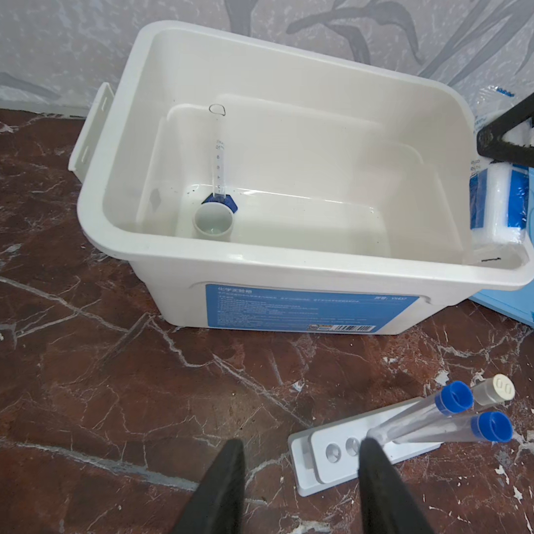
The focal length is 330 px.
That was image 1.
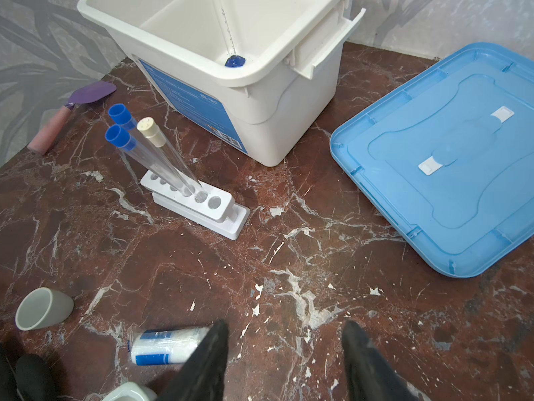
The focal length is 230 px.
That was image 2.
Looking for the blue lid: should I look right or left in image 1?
right
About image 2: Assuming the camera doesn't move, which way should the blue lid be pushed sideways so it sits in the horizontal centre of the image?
right
